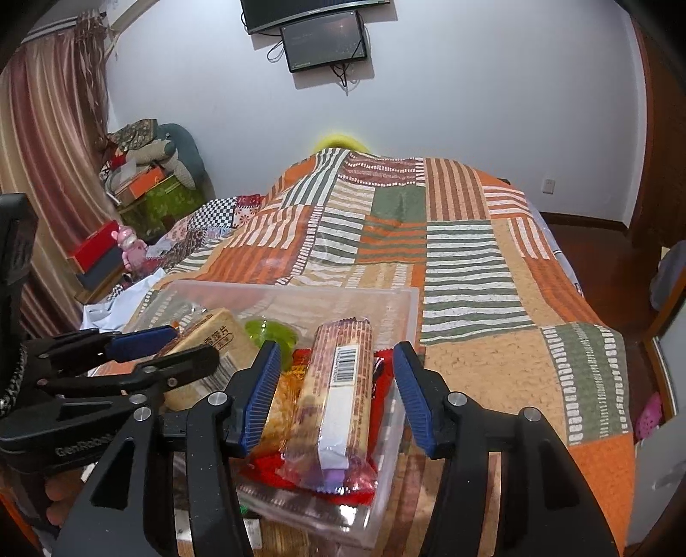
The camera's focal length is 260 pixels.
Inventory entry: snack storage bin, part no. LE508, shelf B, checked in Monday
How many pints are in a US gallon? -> 8 pints
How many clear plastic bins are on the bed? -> One
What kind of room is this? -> A bedroom
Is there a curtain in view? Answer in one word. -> Yes
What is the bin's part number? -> LE508
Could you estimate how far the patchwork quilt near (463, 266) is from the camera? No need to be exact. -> Around 36 centimetres
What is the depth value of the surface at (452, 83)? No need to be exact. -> Around 94 centimetres
